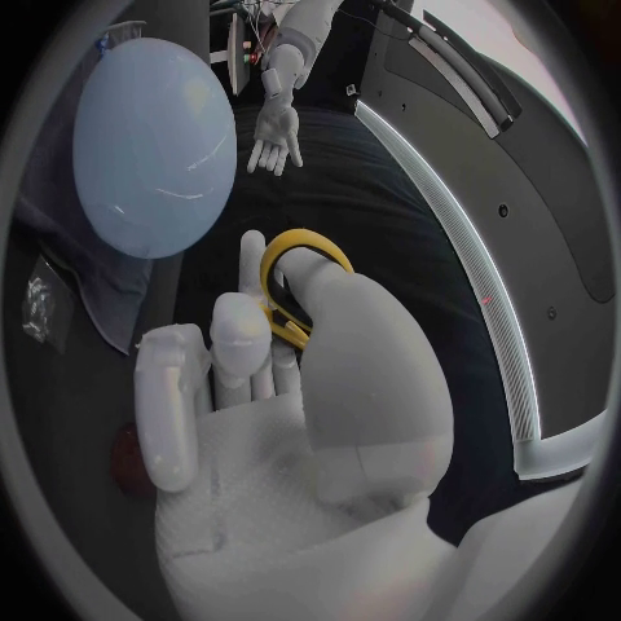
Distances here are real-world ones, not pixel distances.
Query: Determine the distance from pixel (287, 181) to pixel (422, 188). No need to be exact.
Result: 1.2 meters
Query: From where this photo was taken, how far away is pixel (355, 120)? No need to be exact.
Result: 1.7 meters
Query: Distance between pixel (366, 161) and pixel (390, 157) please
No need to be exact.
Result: 0.4 meters
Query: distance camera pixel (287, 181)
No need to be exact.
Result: 1.0 meters
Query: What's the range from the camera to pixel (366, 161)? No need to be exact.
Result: 1.3 meters
